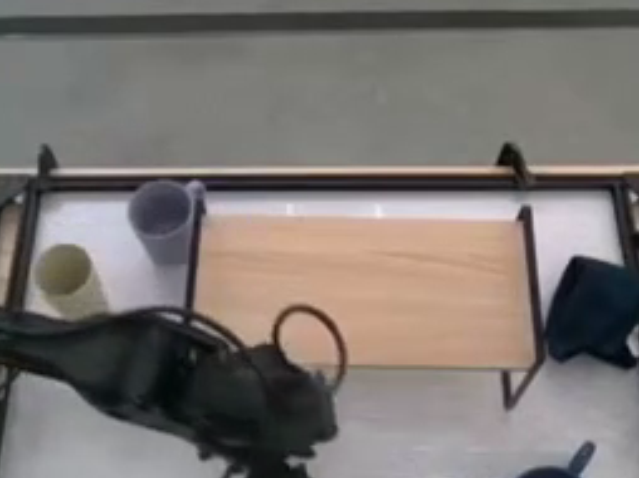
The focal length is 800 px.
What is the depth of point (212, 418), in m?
0.598
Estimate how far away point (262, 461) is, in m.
0.688
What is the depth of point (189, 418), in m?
0.590
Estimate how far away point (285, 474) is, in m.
0.689
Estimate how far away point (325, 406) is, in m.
0.668
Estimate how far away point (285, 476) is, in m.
0.688
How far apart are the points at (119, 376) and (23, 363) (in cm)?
8.5
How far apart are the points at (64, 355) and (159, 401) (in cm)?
7.9
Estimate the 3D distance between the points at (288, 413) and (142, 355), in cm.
11.3
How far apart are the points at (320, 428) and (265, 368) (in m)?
0.101
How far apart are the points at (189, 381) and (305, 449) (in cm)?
21.3
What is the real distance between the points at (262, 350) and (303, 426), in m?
0.165
